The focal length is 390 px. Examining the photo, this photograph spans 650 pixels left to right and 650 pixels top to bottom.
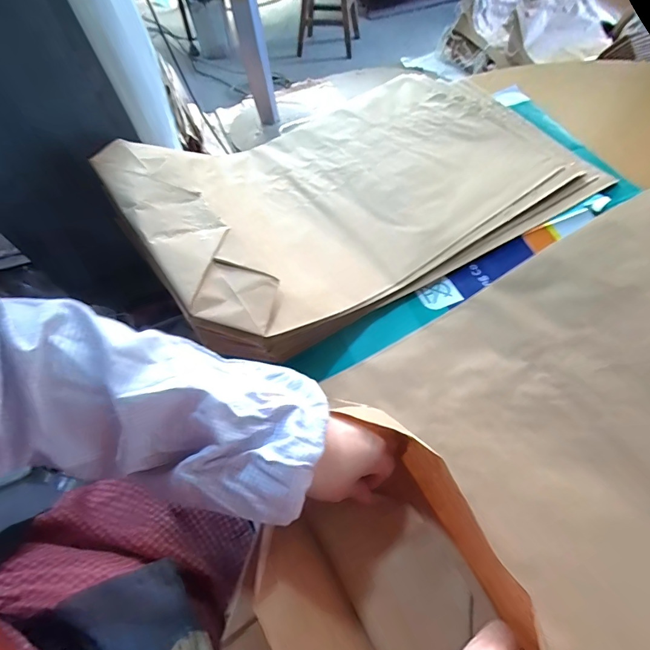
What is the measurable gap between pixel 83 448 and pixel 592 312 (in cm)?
47.0

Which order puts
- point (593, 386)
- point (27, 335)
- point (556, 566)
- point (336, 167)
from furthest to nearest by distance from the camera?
point (336, 167) → point (593, 386) → point (556, 566) → point (27, 335)

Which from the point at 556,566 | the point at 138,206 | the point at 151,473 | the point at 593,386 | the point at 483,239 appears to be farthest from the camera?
the point at 483,239

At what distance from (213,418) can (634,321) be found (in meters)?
0.41

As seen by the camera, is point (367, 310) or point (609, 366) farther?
point (367, 310)

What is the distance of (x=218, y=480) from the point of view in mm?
257

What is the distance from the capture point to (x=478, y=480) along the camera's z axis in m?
0.35

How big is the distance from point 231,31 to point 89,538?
1.81m

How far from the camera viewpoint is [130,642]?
276 mm

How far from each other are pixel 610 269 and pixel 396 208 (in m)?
0.27

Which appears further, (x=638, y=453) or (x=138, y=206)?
(x=138, y=206)

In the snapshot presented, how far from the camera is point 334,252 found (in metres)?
0.52

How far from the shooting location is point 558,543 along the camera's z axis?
12.65 inches

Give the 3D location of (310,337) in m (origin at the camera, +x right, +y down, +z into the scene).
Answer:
(-0.016, 0.014, 0.438)

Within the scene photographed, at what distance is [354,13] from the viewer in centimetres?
198.4

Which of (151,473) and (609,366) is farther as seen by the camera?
(609,366)

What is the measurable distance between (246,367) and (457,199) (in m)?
0.41

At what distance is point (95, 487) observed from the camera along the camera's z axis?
0.48 m

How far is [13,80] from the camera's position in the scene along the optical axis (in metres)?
0.49

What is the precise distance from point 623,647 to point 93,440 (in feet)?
1.35

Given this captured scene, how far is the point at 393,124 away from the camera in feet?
2.14

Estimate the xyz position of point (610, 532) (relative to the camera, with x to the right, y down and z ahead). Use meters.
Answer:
(0.236, 0.172, 0.320)

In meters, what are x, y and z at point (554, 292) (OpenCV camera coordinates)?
(0.248, -0.035, 0.419)
